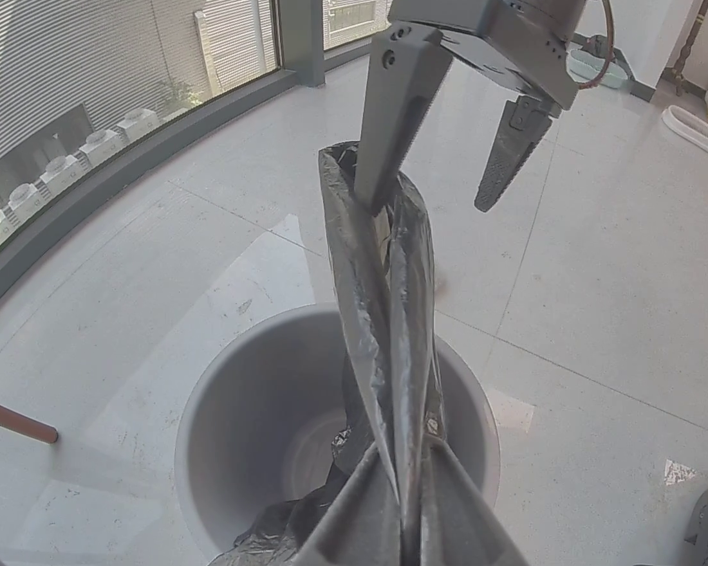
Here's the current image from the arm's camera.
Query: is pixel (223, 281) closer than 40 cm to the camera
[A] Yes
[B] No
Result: B
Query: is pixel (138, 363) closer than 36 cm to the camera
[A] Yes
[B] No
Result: B
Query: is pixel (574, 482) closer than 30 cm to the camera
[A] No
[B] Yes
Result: A
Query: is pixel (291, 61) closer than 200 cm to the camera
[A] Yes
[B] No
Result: A
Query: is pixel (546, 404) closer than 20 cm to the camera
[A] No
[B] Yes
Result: A
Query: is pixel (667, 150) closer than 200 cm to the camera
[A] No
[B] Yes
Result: B
